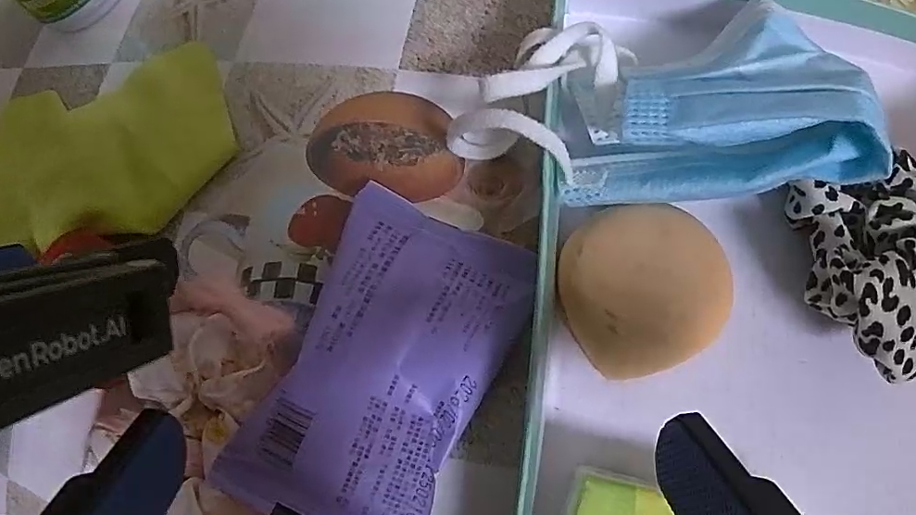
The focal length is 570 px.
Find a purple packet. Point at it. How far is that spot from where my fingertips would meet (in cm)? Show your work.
Where the fingertips would meet: pixel (420, 403), depth ≈ 12.9 cm
Purple packet: pixel (423, 307), depth ≈ 15.4 cm
Forward = object depth - fingertip depth = 15.4 - 12.9 = 2.5 cm
Right of the fingertips ≈ 0.1 cm
Down from the fingertips ≈ -2.0 cm
Distance = √(forward² + right² + down²) = √(2.5² + 0.1² + (-2.0)²) = 3.2 cm
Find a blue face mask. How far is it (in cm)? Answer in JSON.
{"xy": [763, 110], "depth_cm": 11.6}
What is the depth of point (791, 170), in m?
0.118
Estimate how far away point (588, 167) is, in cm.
14.6
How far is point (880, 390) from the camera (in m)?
0.137
